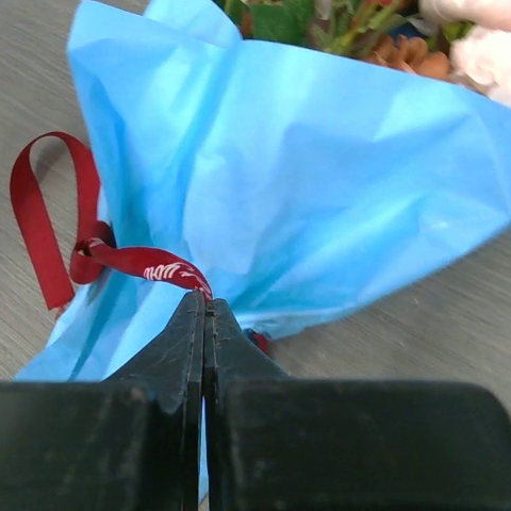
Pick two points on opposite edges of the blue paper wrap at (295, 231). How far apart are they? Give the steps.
Real size: about 13.4 cm
Opposite edges: (261, 331), (355, 60)
Size in the image = sqrt((355 - 261)^2 + (331 - 60)^2) = 287 px
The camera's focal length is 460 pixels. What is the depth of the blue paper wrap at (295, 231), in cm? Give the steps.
Distance = focal length * real size / size in the image = 460 * 13.4 / 287 = 21.5 cm
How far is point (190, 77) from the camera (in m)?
0.244
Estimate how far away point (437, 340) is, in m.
0.256
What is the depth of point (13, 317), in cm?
36.0
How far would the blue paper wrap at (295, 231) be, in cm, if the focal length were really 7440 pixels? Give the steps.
Distance = focal length * real size / size in the image = 7440 * 13.4 / 287 = 347.4 cm
